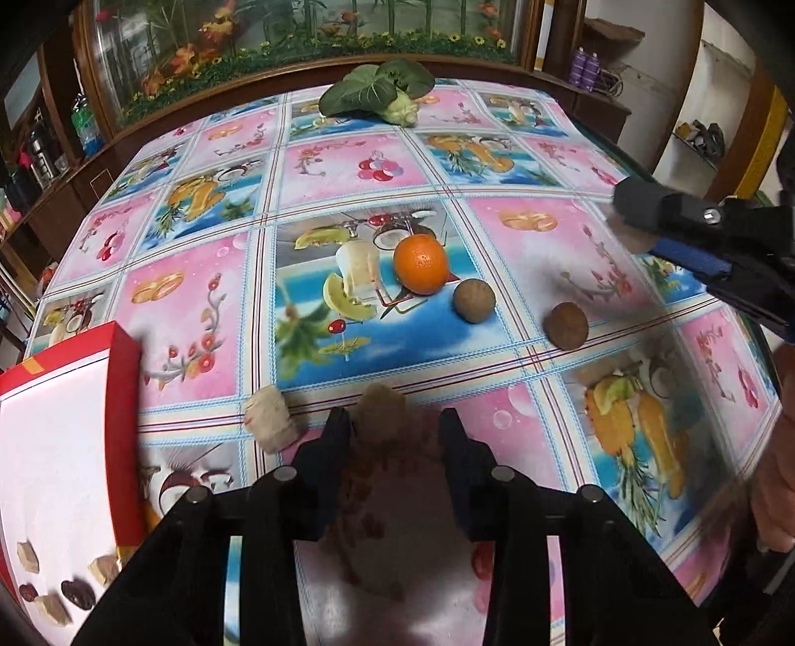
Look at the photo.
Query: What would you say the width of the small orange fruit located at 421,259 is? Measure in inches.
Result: About 1.1in, judging by the image.
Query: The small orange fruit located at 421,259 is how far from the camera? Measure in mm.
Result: It's about 149mm away.
